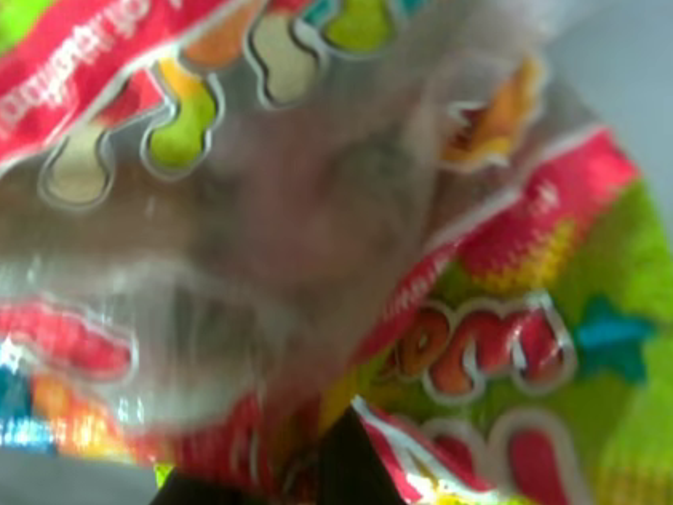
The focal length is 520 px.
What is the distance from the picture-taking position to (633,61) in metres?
0.132

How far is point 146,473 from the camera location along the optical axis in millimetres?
143

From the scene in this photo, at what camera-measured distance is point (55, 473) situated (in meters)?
0.142

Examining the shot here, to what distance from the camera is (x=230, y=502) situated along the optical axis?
0.059 m

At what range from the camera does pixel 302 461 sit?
0.069 metres

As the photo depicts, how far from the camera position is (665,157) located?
13.9 cm
